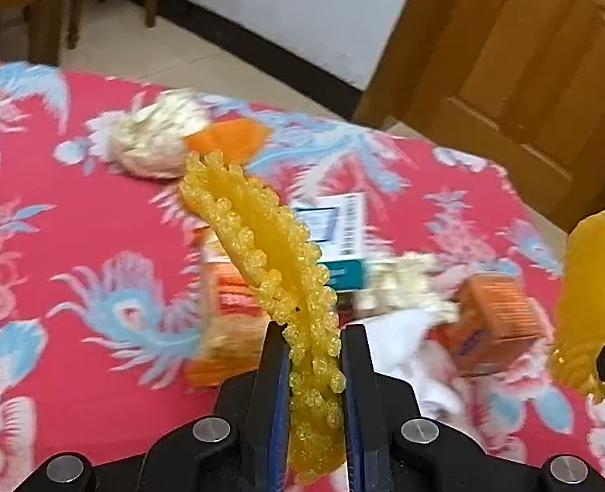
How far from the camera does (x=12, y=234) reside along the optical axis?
9.71 inches

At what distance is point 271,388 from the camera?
0.307 feet

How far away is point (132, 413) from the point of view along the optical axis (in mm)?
206

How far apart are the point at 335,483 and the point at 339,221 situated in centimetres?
14.5

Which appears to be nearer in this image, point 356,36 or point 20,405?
point 20,405

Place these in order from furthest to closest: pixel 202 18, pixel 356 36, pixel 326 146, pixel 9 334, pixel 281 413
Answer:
pixel 202 18 > pixel 356 36 > pixel 326 146 > pixel 9 334 > pixel 281 413

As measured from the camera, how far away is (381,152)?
44.2 centimetres

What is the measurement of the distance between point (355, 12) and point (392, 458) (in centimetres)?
157.0

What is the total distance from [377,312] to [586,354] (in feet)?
0.377

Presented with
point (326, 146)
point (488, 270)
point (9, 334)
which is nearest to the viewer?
point (9, 334)

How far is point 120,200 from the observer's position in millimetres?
296

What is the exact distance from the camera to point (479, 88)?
152.5 cm

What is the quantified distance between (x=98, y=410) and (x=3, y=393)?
48mm

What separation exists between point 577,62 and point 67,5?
5.895 ft

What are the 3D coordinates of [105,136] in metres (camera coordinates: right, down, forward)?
(-0.149, -0.080, 0.333)

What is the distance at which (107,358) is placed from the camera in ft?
0.722

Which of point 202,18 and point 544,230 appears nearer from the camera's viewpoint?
point 544,230

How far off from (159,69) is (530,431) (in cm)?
158.0

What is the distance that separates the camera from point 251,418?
85 millimetres

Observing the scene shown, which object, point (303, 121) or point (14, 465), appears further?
point (303, 121)

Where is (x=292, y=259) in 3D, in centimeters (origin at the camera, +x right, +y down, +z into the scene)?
(-0.2, 0.3, 11.6)

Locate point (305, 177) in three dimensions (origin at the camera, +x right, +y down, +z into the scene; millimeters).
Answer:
(2, -54, 377)

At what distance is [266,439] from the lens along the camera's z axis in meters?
0.080
